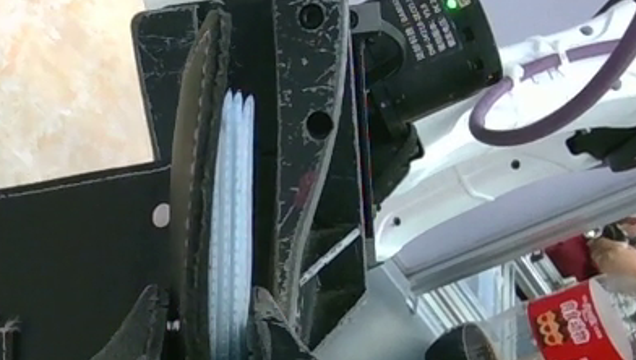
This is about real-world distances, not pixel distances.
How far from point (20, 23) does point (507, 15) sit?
52.9 centimetres

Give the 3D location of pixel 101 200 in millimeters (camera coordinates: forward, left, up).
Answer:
(196, 63, -6)

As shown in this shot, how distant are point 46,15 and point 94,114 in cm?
10.6

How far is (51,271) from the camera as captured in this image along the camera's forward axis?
7.69 inches

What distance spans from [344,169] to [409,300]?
0.804m

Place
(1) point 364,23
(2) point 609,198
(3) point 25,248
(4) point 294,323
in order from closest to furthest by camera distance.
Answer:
(4) point 294,323, (3) point 25,248, (1) point 364,23, (2) point 609,198

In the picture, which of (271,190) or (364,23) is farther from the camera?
(364,23)

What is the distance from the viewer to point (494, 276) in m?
1.316

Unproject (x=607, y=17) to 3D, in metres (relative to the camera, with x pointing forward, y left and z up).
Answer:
(0.442, -0.166, 0.094)

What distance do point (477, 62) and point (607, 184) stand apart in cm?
67.4

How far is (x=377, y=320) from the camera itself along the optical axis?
90.4cm

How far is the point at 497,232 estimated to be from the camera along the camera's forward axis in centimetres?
96.9

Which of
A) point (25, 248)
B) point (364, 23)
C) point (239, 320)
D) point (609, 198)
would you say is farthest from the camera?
point (609, 198)

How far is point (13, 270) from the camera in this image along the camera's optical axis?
0.197 m

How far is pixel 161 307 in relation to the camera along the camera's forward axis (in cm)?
12.4

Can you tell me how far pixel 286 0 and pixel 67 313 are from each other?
0.111 m

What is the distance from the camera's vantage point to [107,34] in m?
0.706

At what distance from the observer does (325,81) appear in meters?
0.205

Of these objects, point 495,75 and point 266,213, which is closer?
point 266,213

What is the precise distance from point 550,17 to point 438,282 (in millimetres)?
385

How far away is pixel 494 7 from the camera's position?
2.725 ft

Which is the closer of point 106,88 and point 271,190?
point 271,190

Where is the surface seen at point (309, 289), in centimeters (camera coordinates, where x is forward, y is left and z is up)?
(20.4, 0.3, -3.2)
